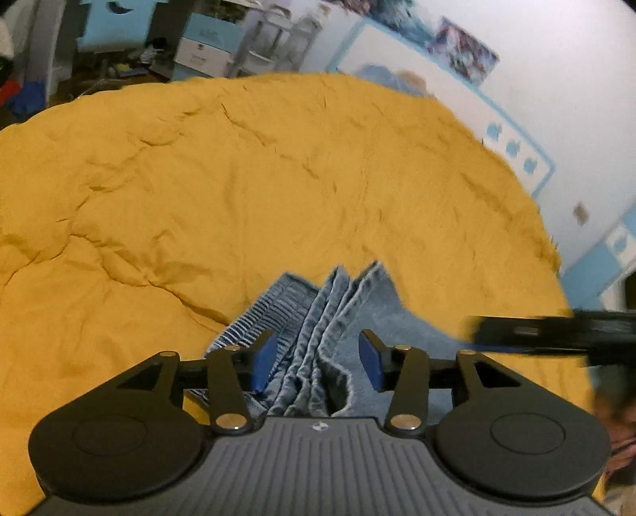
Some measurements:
Distance of the point at [380, 96] from the lens in mm? Answer in JSON.
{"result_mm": 1049}
What distance is the point at [446, 243] from the camera at in mm? Answer in JSON.
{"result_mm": 627}
Find the orange bedspread. Give the pixel, then the depth in mm. Answer in JSON.
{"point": [239, 179], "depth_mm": 376}
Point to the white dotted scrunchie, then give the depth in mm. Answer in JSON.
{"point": null, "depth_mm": null}
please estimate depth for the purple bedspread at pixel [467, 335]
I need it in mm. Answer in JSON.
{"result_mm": null}
